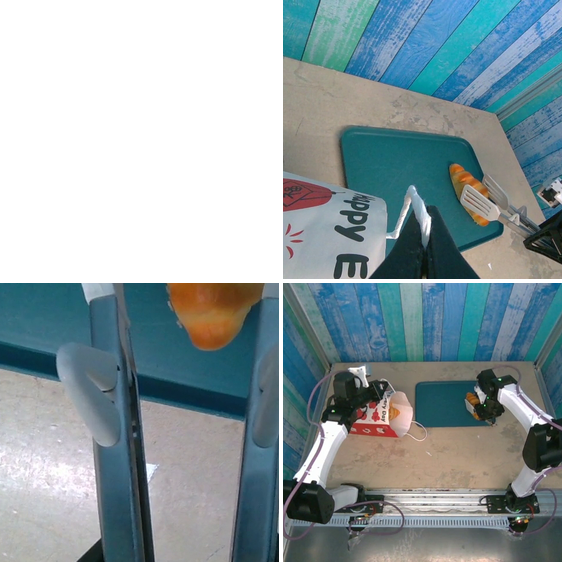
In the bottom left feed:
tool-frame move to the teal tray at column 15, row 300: 86 mm left, 56 mm up, 104 mm forward
